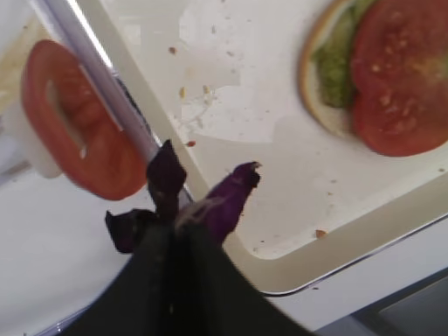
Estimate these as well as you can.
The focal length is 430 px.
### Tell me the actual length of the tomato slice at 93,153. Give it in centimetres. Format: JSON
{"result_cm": 8.4}

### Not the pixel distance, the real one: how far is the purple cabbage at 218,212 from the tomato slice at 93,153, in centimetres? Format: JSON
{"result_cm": 10.6}

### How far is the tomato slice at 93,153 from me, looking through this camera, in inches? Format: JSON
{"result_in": 8.5}

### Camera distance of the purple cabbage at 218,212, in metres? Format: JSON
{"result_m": 0.126}

